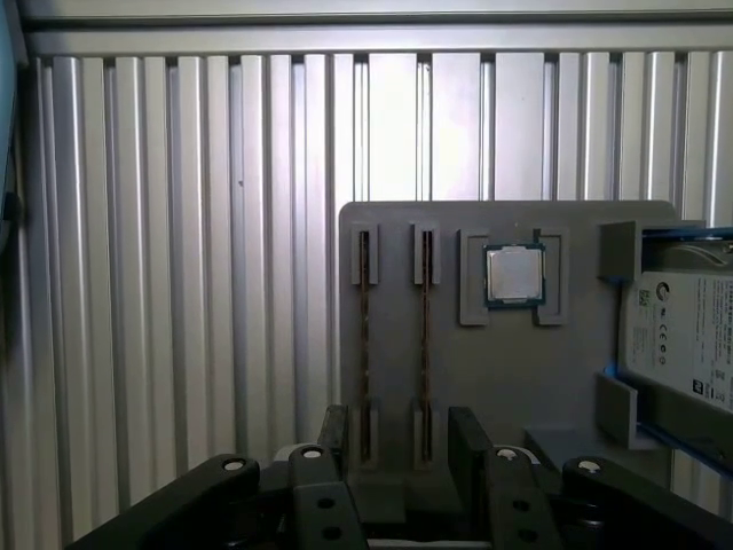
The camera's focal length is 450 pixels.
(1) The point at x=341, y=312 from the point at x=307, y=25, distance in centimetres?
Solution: About 18.0 cm.
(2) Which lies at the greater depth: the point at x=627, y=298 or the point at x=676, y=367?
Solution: The point at x=627, y=298.
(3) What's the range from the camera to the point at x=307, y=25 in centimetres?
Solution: About 28.1 cm.
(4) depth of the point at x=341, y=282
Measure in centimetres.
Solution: About 28.1 cm.
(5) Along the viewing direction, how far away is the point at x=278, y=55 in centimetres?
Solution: About 28.0 cm.
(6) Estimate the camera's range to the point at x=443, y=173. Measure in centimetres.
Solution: About 28.1 cm.
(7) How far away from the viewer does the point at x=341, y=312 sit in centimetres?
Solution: About 28.2 cm.
